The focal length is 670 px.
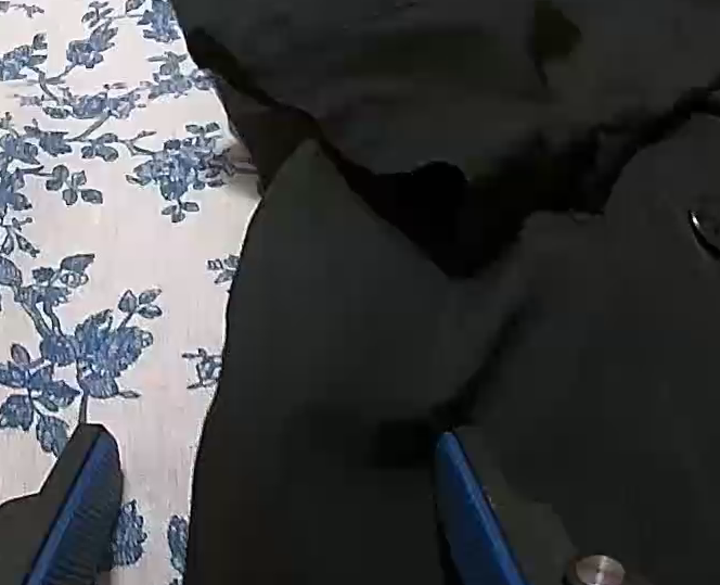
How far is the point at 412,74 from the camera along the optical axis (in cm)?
18.5

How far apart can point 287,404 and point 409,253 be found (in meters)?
0.049

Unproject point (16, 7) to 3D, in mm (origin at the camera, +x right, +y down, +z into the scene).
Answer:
(-168, -144, 281)

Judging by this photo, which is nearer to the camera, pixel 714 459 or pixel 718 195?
pixel 714 459

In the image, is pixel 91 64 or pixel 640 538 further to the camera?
pixel 91 64

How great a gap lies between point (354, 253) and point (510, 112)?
0.236 ft

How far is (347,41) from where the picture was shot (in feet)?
0.604

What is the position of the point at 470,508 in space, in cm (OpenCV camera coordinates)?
(1.7, 3.2, 9.6)

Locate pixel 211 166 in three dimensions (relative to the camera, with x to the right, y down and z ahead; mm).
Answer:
(-44, -38, 194)

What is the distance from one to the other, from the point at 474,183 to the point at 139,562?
0.350 feet

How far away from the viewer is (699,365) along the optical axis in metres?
0.146

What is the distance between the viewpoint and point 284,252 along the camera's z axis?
0.143 meters

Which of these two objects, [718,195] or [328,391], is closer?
[328,391]

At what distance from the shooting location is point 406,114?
0.568 feet

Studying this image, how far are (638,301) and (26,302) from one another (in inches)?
5.69

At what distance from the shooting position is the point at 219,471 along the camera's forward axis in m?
0.106

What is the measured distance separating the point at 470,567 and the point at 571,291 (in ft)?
0.259

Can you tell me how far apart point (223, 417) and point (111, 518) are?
27 mm

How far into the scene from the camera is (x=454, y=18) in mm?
199

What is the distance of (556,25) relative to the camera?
0.788 feet

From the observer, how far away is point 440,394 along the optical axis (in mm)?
124

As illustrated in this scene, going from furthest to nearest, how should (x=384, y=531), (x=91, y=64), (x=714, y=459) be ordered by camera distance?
(x=91, y=64), (x=714, y=459), (x=384, y=531)

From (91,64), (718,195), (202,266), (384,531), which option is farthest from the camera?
(91,64)
